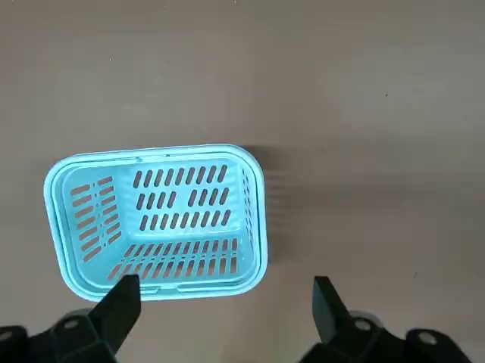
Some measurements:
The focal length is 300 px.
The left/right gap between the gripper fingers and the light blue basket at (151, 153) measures 12.7 centimetres to the left.
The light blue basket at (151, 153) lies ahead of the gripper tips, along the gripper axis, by 27.0 centimetres.
